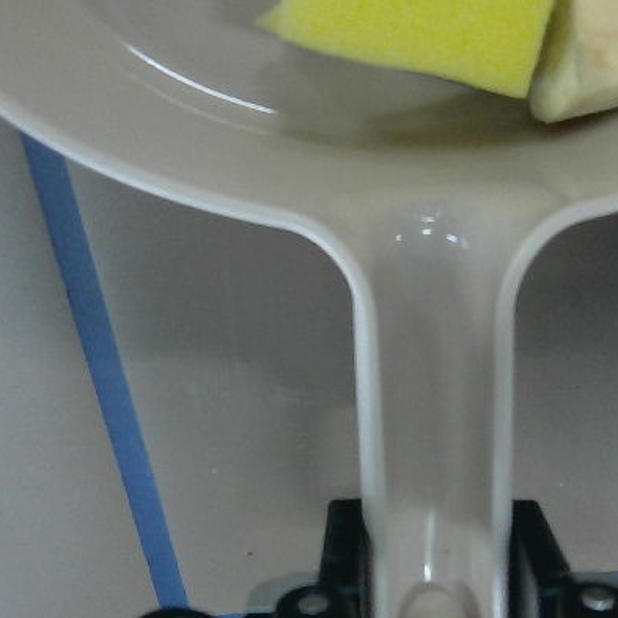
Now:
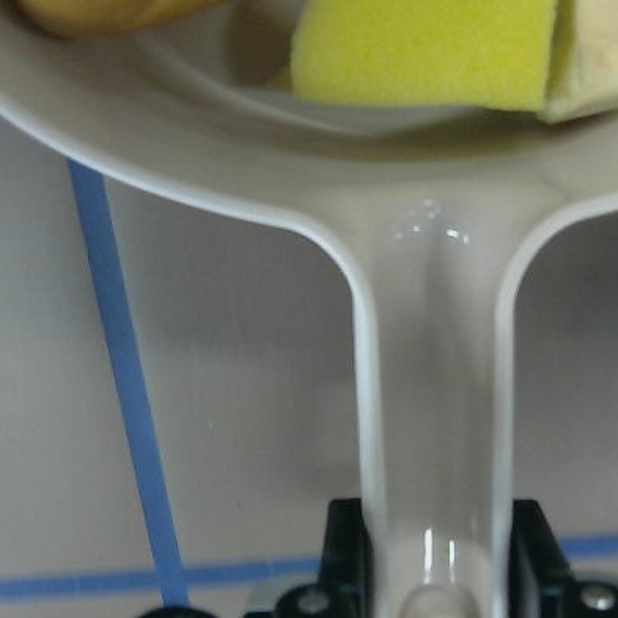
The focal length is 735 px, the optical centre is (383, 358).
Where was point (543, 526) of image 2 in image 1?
on the gripper
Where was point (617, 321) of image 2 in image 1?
out of view
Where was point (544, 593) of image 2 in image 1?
on the gripper
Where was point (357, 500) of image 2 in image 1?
on the gripper
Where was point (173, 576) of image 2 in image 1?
hidden
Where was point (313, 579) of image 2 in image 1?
on the gripper
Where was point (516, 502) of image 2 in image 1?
on the gripper
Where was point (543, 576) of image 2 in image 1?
on the gripper
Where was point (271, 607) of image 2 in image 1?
on the gripper
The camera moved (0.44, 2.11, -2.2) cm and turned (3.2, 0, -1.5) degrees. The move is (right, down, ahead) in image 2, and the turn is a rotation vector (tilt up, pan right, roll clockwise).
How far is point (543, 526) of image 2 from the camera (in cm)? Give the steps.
Same point in image 1: it moves with the camera, so can't triangulate
Depth by eye: about 13.9 cm
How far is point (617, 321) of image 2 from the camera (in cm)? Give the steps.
Same point in image 1: out of view, so can't triangulate
Depth by eye: about 23.2 cm
